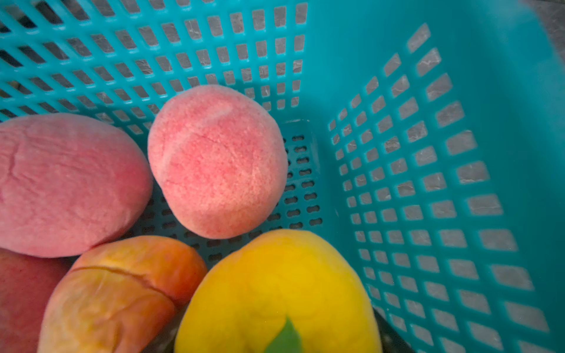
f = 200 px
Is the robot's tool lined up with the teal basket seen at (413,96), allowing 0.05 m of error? no
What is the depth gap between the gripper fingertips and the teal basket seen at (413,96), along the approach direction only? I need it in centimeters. 2.8 cm ahead.
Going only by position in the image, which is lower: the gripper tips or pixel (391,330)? Pixel (391,330) is lower in the image.
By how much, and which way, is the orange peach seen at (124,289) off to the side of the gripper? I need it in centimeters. 6.2 cm left.
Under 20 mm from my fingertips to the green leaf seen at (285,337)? no
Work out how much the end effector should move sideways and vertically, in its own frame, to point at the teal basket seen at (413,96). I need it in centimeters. Move 5.8 cm right and 7.8 cm up.
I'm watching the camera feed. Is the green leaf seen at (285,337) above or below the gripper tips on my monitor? The green leaf seen at (285,337) appears below the gripper tips in the 2D image.
